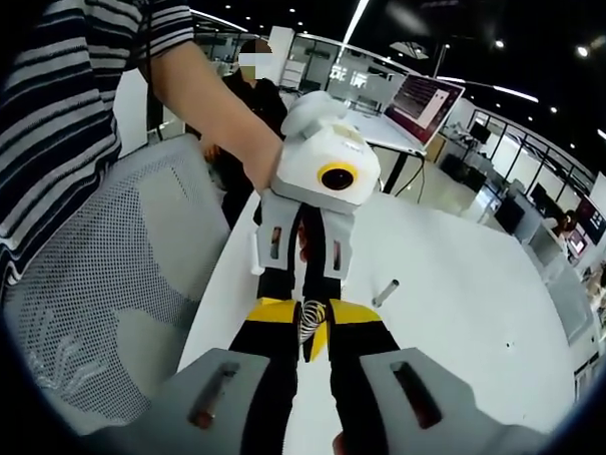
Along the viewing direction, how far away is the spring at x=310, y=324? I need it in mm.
Its depth is about 143 millimetres.
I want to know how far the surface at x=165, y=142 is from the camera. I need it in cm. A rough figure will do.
Around 21 centimetres.
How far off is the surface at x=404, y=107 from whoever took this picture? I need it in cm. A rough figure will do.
67 centimetres or so.
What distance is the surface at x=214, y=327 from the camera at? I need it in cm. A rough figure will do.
About 22 centimetres from the camera.
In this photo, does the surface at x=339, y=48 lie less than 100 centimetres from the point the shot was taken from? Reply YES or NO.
NO
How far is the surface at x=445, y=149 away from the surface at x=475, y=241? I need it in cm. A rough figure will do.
Just about 445 centimetres.
